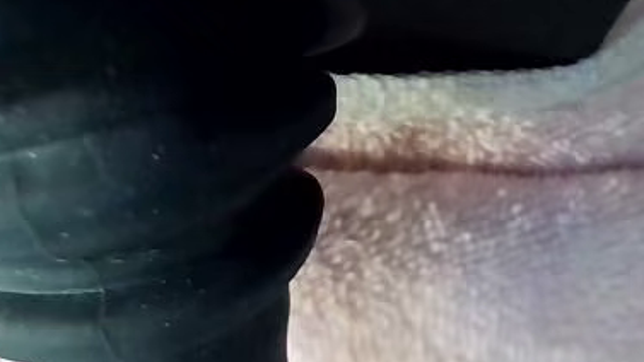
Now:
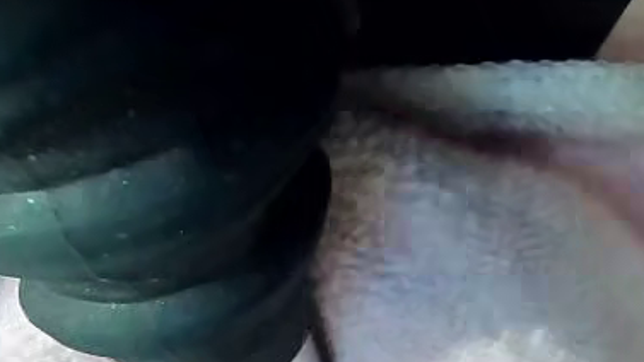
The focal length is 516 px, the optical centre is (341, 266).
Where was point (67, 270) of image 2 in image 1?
on the gripper
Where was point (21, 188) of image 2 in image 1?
on the gripper
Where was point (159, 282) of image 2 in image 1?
on the gripper
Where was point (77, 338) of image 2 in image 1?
on the gripper
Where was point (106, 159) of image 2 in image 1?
on the gripper
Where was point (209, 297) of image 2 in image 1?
on the gripper
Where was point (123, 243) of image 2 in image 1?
on the gripper
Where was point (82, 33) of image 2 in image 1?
on the gripper
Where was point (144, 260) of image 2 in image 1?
on the gripper
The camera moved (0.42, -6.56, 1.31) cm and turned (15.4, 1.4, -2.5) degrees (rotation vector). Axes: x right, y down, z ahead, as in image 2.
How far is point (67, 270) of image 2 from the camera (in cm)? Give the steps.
Same point in image 1: it moves with the camera, so can't triangulate
Depth by eye ≈ 5.4 cm
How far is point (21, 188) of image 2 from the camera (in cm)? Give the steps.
Same point in image 1: it moves with the camera, so can't triangulate
Depth by eye ≈ 5.1 cm
